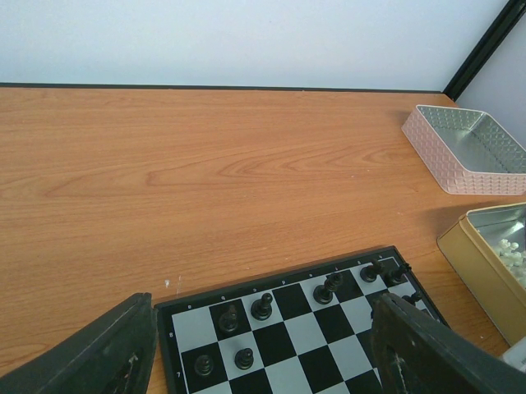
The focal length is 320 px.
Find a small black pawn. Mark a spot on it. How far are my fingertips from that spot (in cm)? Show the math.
Where the fingertips would meet: pixel (264, 315), depth ≈ 9.5 cm
Small black pawn: pixel (324, 291), depth ≈ 31.7 cm
Ahead = object depth − fingertip depth = 31.7 − 9.5 = 22.2 cm
Right of the fingertips ≈ 6.2 cm
Down from the fingertips ≈ 5.8 cm
Total distance = √(ahead² + right² + down²) = √(22.2² + 6.2² + 5.8²) = 23.8 cm
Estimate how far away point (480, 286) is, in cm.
37.5
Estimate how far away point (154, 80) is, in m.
0.556
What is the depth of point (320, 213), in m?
0.418
